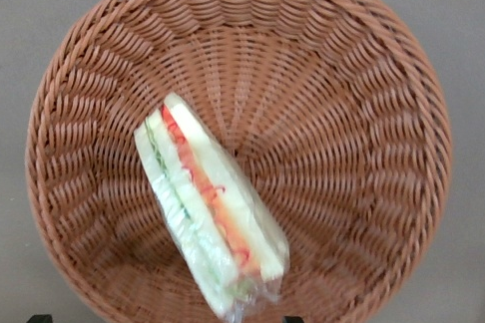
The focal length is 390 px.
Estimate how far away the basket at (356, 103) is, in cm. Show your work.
Actual size ≈ 28.6 cm
Opposite edges: (26, 157), (450, 157)
Size in the image = 450 − 26 = 424 px
Distance from the camera = focal length × actual size ÷ size in the image = 390 × 28.6 ÷ 424 = 26.3 cm
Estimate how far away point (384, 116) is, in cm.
27.7
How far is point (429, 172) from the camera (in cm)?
25.7
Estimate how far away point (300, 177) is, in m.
0.309
